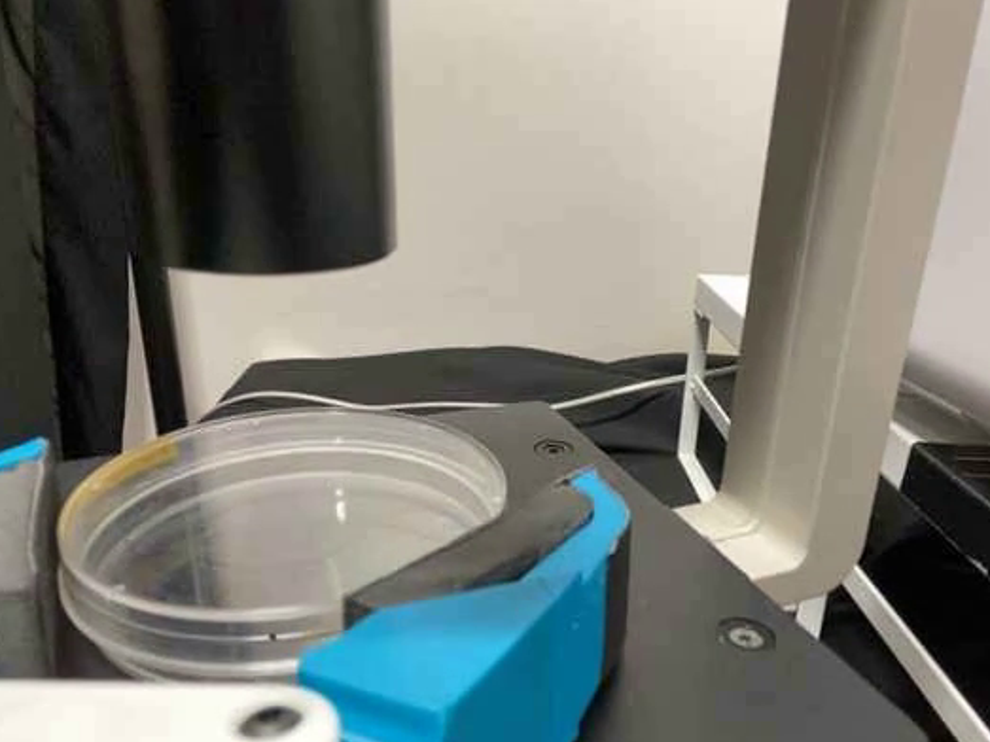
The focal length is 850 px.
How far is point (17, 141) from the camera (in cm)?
71.5
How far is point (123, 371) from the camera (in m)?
0.820
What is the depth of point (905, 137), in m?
0.183
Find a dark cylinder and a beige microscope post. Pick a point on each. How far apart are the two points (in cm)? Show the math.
Dark cylinder: pixel (264, 116), depth ≈ 12.7 cm
Beige microscope post: pixel (813, 284), depth ≈ 20.6 cm
Difference in the image plane ≈ 10.6 cm
Depth difference = 20.6 − 12.7 = 7.9 cm
Total distance = √(difference in the image plane² + depth difference²) = √(10.6² + 7.9²) = 13.2 cm
